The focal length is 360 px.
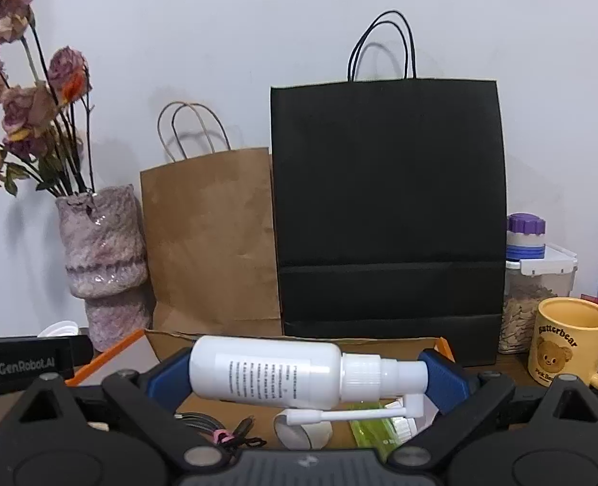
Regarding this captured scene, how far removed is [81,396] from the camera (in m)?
0.074

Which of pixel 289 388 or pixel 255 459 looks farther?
pixel 289 388

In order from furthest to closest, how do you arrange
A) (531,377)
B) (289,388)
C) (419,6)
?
(419,6)
(531,377)
(289,388)

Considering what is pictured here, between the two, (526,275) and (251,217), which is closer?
(526,275)

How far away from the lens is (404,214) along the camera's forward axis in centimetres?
36.0

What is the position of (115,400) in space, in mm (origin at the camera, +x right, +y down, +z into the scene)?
(-43, 36, 69)

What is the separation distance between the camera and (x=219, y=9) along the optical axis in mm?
453

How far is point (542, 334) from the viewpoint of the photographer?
30.4cm

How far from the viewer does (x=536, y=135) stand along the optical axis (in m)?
0.414

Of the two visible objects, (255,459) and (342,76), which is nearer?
(255,459)

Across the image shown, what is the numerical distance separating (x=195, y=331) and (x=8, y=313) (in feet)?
2.072

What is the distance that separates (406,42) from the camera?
1.386 ft

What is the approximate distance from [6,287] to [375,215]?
856 millimetres

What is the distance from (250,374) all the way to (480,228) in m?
0.314

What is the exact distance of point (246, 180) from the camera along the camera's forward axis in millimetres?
439

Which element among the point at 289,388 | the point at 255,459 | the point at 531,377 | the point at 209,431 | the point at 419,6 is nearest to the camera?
the point at 255,459

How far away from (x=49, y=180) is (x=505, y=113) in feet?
2.178

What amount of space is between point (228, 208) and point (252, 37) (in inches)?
10.17

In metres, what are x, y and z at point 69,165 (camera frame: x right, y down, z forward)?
(-0.337, -0.120, 0.434)

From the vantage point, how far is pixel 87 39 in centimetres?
49.4

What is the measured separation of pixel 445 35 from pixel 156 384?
52.5 cm

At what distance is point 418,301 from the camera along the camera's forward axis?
37.1 centimetres

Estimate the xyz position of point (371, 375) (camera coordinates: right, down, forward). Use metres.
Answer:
(0.026, 0.048, 0.120)
